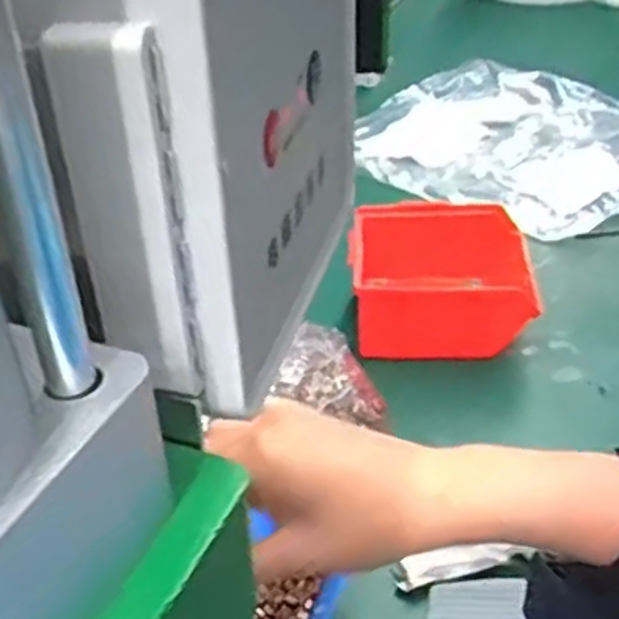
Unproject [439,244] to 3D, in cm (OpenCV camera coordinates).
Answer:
(10.3, -4.9, 72.8)

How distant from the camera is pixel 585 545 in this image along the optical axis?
33.1 centimetres

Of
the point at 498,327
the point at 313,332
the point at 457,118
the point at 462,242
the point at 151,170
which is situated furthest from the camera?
the point at 457,118

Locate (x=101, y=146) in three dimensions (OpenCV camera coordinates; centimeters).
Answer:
(-2.8, -2.2, 12.3)

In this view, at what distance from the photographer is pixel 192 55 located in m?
0.119

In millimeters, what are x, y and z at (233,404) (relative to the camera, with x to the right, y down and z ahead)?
(-13, 16, 150)

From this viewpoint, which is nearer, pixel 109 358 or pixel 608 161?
pixel 109 358

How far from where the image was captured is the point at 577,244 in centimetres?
77.4

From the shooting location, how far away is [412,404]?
2.194ft

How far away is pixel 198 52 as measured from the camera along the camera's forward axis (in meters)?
0.118

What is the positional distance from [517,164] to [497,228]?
0.197 meters

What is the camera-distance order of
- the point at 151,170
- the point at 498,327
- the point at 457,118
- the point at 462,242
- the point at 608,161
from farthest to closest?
the point at 457,118
the point at 608,161
the point at 462,242
the point at 498,327
the point at 151,170

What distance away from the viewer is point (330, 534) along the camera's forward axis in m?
0.327

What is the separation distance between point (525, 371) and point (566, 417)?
0.044 metres

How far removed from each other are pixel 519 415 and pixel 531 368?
0.036 metres

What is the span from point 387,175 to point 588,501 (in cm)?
60.8

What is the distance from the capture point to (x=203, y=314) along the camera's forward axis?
14.1 cm

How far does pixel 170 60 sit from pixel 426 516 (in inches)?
9.69

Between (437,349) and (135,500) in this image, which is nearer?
(135,500)

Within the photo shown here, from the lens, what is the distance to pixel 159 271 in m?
0.132

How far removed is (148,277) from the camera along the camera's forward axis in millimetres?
133

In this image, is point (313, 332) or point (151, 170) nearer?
point (151, 170)

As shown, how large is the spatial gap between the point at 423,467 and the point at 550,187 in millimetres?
576
